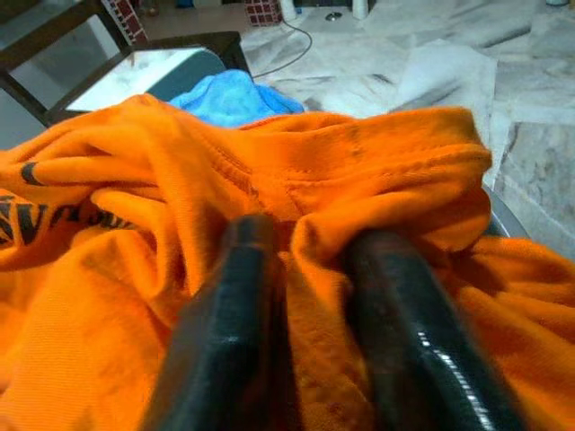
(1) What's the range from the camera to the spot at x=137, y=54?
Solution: About 99.7cm.
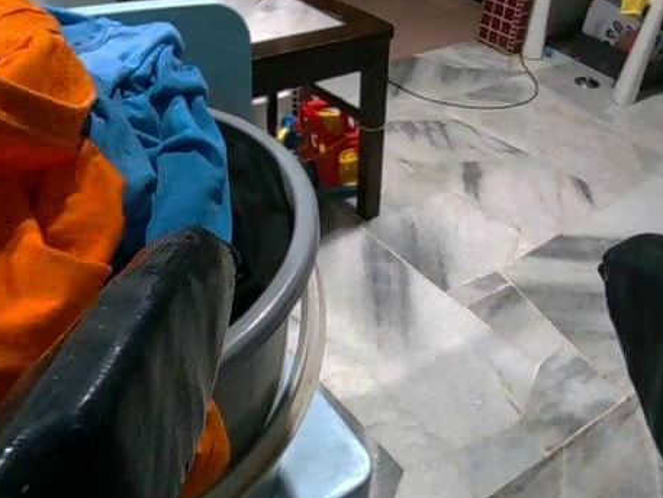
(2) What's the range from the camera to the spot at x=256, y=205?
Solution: About 43.9cm.
